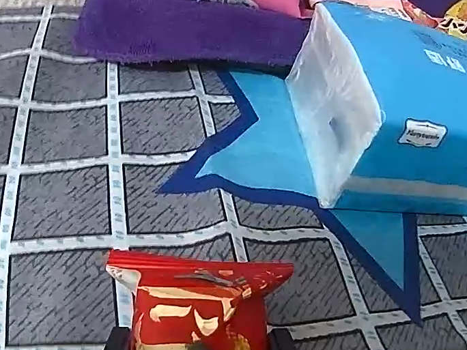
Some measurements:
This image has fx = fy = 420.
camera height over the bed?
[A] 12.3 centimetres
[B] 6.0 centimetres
[A] 12.3 centimetres
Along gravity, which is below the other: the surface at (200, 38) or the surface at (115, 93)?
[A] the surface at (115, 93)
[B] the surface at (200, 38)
[A] the surface at (115, 93)
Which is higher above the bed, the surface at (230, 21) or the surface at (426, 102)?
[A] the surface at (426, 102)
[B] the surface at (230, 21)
[A] the surface at (426, 102)
